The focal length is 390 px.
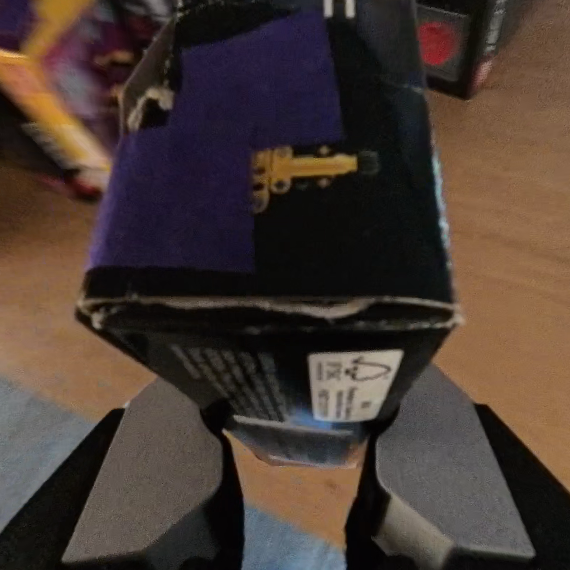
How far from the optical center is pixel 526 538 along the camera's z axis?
5.6cm

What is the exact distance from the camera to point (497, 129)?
0.323m

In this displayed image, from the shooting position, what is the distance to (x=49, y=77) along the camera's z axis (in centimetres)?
23.2

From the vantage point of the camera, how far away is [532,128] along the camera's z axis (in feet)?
1.039

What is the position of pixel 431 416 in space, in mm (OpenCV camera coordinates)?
(33, 30, 83)

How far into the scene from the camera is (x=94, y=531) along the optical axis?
6.1 centimetres

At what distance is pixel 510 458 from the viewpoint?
0.235ft

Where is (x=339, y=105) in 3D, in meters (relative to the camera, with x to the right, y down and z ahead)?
(0.008, -0.024, 0.059)

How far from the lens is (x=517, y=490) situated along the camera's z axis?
0.064 meters

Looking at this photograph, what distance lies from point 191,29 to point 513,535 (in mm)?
96

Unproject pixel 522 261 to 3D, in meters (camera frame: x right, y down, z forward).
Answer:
(0.167, -0.014, 0.273)

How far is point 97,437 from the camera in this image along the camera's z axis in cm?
8.1

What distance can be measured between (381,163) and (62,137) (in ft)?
0.940

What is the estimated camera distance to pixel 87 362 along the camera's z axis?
0.317 metres
